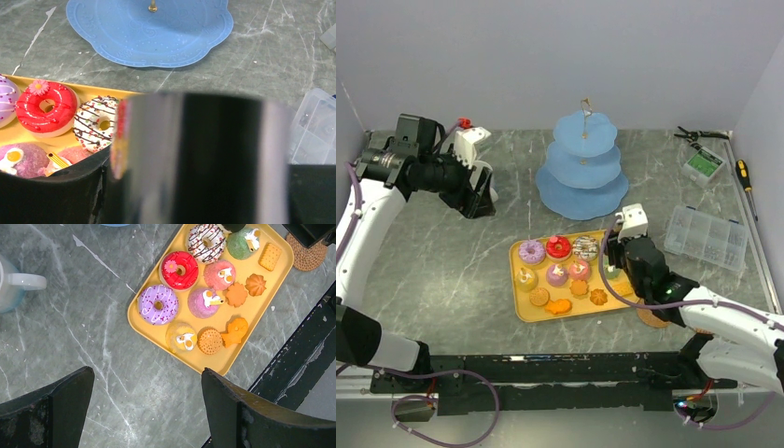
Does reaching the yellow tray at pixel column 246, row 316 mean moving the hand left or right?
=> Right.
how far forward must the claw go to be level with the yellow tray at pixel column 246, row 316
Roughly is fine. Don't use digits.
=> Two hundred thirty-seven millimetres.
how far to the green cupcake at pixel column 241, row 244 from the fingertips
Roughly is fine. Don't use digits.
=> Three hundred forty-five millimetres.
